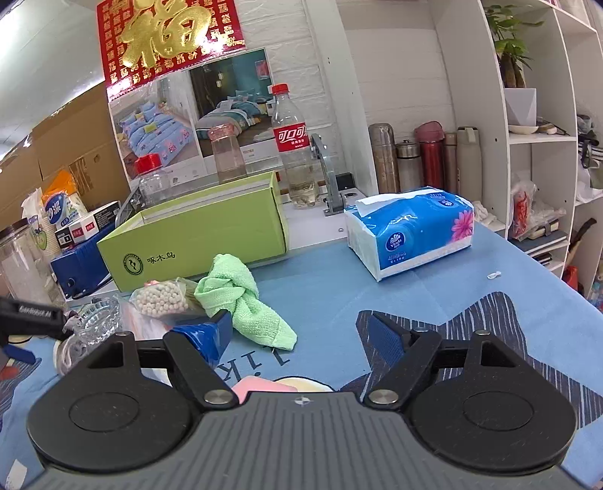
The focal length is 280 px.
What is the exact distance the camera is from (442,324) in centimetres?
21.3

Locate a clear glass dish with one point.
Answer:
(100, 320)

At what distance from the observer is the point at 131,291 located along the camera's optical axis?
0.370 metres

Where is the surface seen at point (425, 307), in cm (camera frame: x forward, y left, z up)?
(23.9, -11.2, -5.5)

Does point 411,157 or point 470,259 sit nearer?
point 470,259

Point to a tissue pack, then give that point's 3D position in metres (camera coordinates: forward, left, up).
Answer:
[410, 230], at (0.270, -0.107, 0.018)

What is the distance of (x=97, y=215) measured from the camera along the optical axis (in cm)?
47.0

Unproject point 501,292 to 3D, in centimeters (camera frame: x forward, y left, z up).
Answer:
(21.8, -18.8, -4.3)

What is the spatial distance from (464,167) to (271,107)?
0.470 metres

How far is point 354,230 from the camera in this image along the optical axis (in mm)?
322

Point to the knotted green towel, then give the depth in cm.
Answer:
(241, 297), 27.2 cm

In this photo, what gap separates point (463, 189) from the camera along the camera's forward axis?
0.601m

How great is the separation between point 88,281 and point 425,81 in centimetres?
86.6

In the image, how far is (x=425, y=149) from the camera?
60.1cm

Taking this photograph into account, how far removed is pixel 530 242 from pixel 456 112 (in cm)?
39.8

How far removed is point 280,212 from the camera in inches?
14.75

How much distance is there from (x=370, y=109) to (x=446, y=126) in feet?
0.709

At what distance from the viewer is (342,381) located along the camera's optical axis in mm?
189

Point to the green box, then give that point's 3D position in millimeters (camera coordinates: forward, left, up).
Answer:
[203, 234], at (343, 128, 18)

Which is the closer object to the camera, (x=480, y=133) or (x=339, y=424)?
(x=339, y=424)
